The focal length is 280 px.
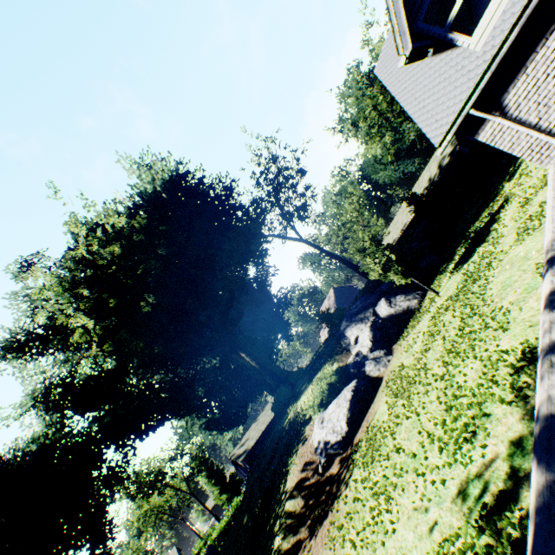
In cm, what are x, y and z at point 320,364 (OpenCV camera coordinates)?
(293, 594, 1892)

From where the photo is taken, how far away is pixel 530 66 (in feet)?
20.8

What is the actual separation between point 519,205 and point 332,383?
11.1m

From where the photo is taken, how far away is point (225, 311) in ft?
106

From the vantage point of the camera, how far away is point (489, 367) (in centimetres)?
575

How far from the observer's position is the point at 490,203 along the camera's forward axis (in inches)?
628

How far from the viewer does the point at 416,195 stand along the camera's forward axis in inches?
1146

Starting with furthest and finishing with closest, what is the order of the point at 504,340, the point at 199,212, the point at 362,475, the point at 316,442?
1. the point at 199,212
2. the point at 316,442
3. the point at 362,475
4. the point at 504,340

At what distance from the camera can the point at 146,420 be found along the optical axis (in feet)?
81.1

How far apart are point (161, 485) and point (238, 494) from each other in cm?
1790

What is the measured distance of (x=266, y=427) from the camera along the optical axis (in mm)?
47938

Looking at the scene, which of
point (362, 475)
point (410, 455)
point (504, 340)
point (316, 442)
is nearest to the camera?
point (504, 340)

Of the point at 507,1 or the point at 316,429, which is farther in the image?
the point at 316,429

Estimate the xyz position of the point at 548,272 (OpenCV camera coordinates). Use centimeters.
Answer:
(398, -7, 407)

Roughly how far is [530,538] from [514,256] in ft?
26.9

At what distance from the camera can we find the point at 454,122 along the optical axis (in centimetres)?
755

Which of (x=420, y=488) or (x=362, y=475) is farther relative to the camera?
(x=362, y=475)

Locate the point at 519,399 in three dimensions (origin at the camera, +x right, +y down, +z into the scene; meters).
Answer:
(3.86, 1.94, 4.42)

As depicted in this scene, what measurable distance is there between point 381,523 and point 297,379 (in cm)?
2230

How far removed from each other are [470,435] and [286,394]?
1933 centimetres

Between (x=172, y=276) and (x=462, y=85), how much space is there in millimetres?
25893

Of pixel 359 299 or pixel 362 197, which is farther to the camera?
pixel 362 197

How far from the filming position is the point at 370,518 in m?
6.25
